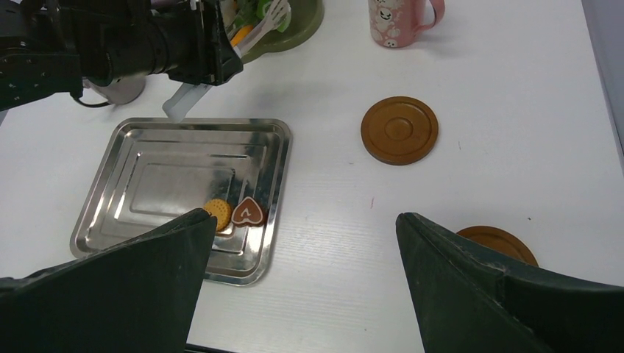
Which is further into the scene, the spot at pixel (406, 18) or the spot at pixel (127, 58)?

the spot at pixel (406, 18)

Is the spot at pixel (182, 282) less than 5.6cm out from the lens? True or false?

false

Can you see whether the spot at pixel (563, 268) or the pink mug at (397, 22) is farther from the camera?

the pink mug at (397, 22)

How far away does the round coaster at (399, 129) sit from the point where this was shot?

46.0cm

Along the viewing direction, how far away is the spot at pixel (21, 265)?

53.2cm

The tray at (169, 183) closer than 30cm to the lens? True or false?

false

